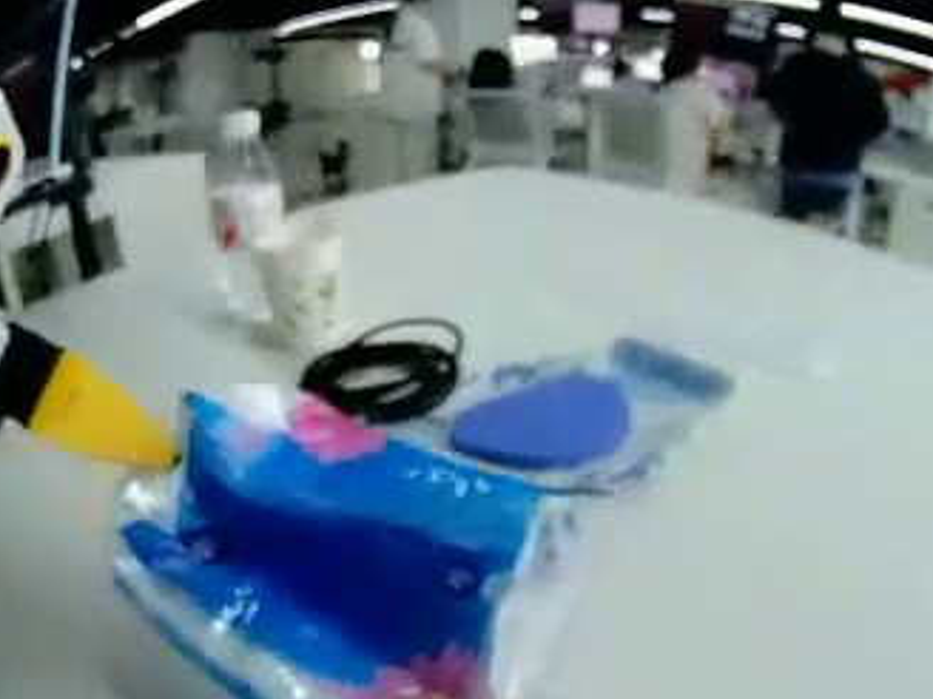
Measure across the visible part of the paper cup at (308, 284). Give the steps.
Real size ≈ 5.6 cm
Edges: (265, 297), (339, 275)
Size in pixels = √((339 − 265)² + (297 − 275)²) = 77 px
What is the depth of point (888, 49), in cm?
343.4
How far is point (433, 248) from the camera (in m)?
0.65
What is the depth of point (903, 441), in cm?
32.9
